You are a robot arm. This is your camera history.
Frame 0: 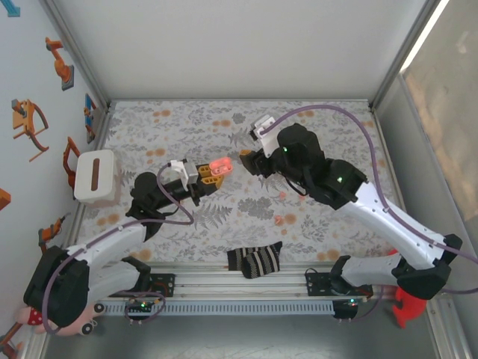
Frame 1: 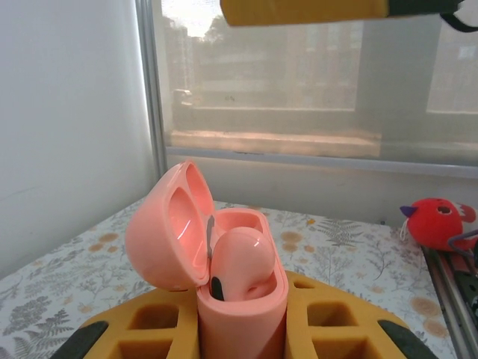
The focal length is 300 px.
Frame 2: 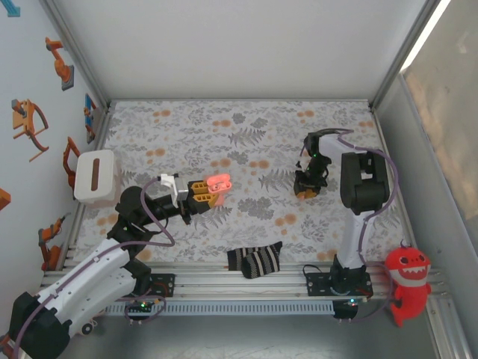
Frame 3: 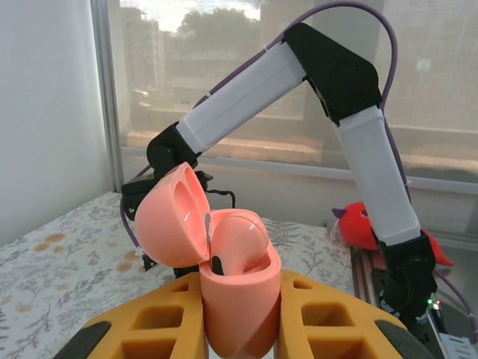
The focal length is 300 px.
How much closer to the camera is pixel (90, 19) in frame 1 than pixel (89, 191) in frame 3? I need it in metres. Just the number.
0.203

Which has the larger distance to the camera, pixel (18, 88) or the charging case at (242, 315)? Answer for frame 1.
pixel (18, 88)

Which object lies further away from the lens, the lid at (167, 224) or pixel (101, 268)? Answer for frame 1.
pixel (101, 268)

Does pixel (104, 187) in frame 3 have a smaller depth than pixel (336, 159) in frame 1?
No

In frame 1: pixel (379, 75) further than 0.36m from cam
Yes

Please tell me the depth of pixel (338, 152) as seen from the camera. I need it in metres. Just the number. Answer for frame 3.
0.780

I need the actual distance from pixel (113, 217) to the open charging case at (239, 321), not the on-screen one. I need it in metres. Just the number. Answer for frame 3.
0.745

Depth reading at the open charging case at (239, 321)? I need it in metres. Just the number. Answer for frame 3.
0.068

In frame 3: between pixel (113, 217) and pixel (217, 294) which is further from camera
pixel (113, 217)

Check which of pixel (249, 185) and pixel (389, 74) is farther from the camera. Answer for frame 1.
pixel (249, 185)

